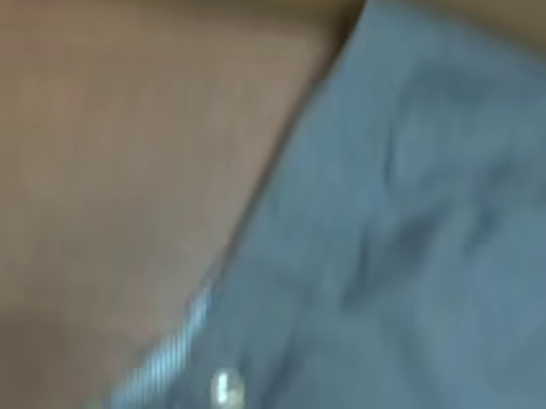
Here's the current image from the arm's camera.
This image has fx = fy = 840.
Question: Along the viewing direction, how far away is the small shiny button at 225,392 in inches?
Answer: Maybe 14.5 inches.

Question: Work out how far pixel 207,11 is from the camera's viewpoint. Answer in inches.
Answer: Its depth is about 16.3 inches.

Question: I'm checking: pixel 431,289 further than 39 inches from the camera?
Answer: no

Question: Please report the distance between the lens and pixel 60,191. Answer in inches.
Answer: It's about 15.0 inches away.

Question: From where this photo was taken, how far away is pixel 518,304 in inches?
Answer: Depth: 15.7 inches.

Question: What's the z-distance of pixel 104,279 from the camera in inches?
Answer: The camera is 14.7 inches from pixel 104,279.

